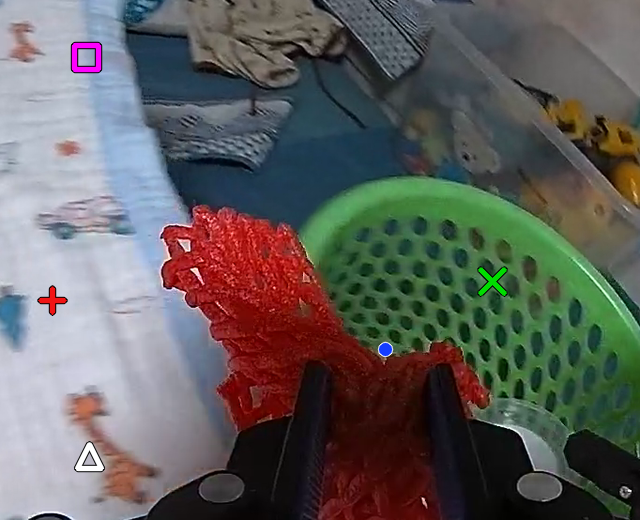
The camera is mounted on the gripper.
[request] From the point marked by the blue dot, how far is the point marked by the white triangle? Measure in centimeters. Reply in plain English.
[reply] Measured in 3D, the distance from the point marked by the blue dot to the point marked by the white triangle is 29.9 cm.
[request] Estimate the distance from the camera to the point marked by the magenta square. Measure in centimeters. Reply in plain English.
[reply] In this image, the depth of the point marked by the magenta square is roughly 35.0 cm.
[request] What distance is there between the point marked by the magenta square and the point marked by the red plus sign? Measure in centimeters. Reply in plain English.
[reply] The point marked by the red plus sign lies at a distance from the point marked by the magenta square of about 19.2 cm.
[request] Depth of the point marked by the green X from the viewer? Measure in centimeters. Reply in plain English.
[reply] The camera's distance to the point marked by the green X comes out to 40.1 cm.
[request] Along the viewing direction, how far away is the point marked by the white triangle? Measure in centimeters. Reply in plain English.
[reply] The point marked by the white triangle has a depth from the camera of 20.3 cm.
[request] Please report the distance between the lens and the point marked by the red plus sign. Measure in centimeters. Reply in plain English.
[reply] The point marked by the red plus sign is at a depth of 23.9 cm.
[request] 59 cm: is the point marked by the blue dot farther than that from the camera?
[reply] No
